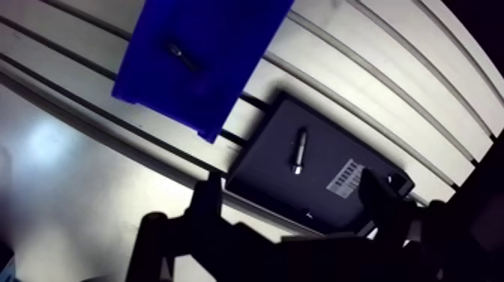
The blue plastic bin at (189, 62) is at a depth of twenty-eight centimetres.
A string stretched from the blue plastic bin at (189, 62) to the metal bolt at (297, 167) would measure sixteen centimetres.
